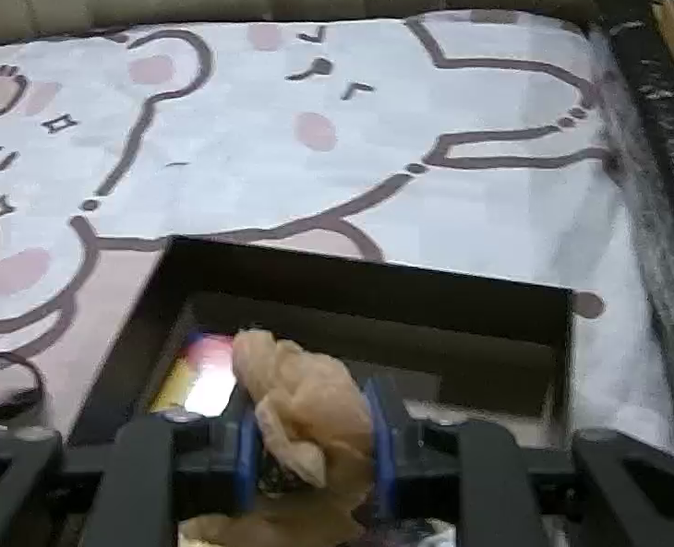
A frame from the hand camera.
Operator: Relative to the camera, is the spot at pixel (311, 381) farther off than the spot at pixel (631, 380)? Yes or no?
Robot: No.
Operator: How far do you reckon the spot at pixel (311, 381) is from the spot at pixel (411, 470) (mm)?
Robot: About 33 mm, straight-line.
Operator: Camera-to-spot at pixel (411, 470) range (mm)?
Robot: 92 mm.
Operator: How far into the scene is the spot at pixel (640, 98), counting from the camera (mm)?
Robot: The spot at pixel (640, 98) sits about 380 mm away.
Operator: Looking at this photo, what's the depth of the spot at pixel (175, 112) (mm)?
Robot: Estimated at 516 mm.
